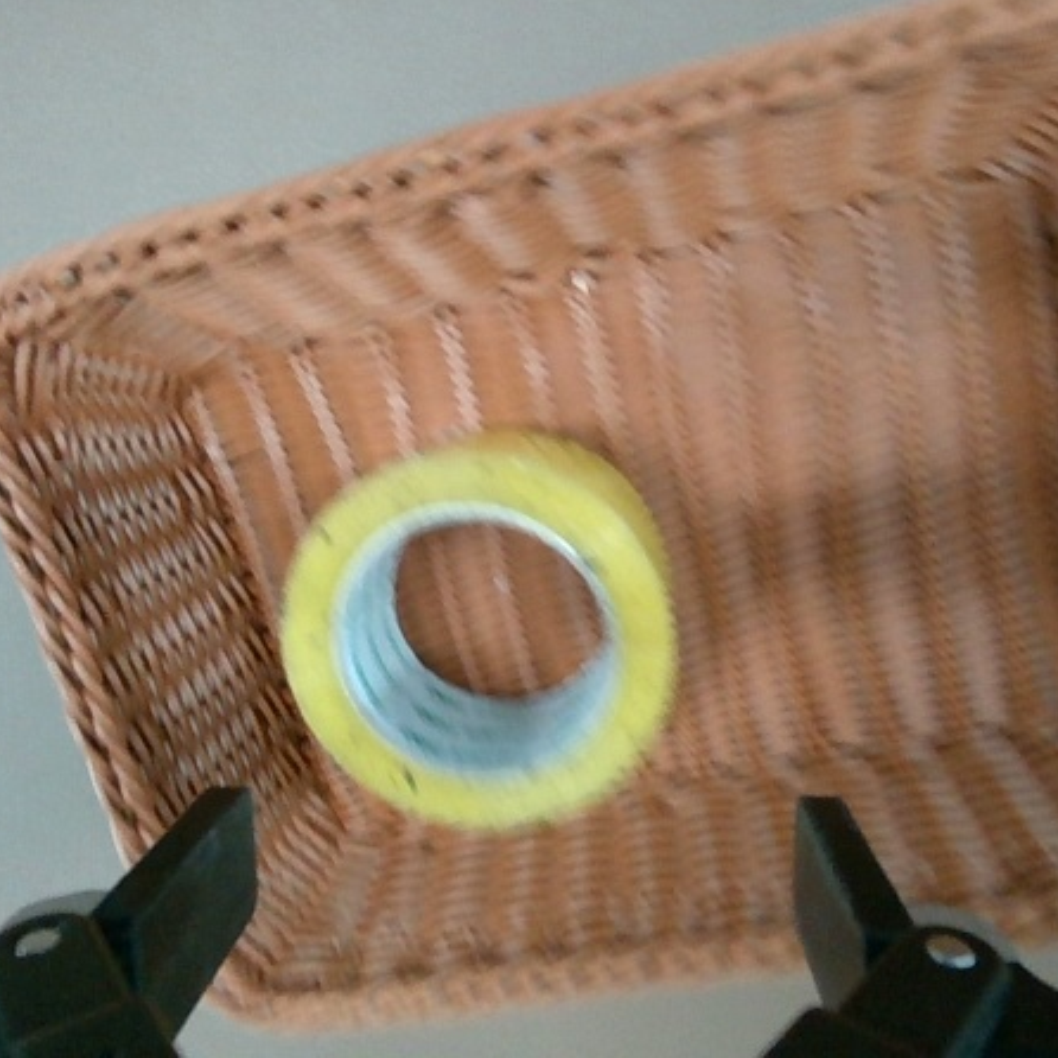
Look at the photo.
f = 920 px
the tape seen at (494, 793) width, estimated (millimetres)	112
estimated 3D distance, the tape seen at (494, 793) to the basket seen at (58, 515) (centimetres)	15.1
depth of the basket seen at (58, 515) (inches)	10.5
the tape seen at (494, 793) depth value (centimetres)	26.8
